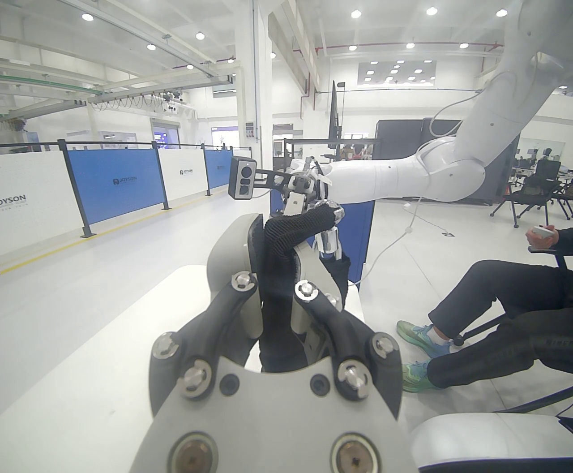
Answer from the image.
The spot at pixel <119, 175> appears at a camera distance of 9.7 ft.
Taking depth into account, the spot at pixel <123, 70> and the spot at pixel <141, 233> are 15.2 ft apart.
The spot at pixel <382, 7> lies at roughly 12.6 ft from the camera.
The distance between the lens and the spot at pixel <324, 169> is 1.4 ft.
